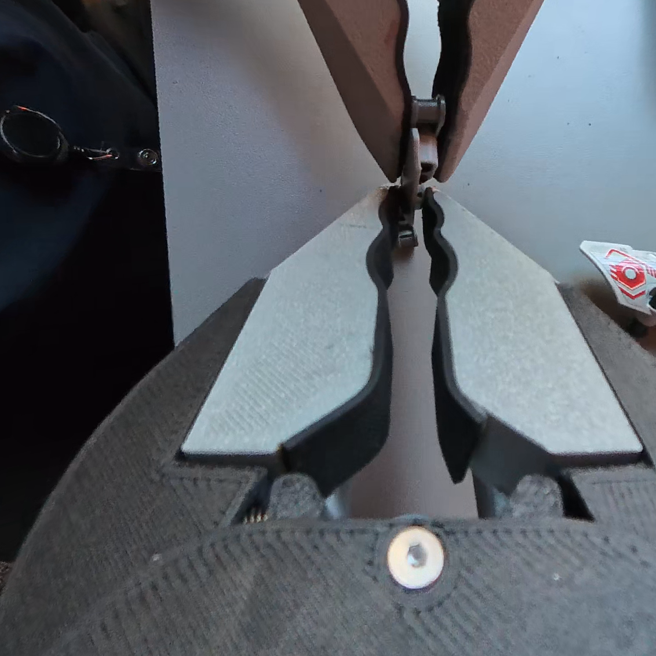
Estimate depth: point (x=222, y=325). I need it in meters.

Roughly 0.091 m

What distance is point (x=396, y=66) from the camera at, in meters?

Roughly 0.094 m

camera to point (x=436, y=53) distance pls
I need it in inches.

Roughly 6.8 in

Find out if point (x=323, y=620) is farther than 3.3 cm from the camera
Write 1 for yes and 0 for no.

1

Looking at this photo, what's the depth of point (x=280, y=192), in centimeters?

Roughly 17.5 cm

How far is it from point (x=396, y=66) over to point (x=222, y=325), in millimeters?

Roughly 66 mm

